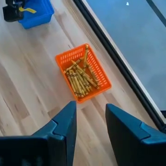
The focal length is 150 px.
Does the orange basket at pixel 103,75 lie closer than 0.5 m to the tips of the claw? Return a boolean.

True

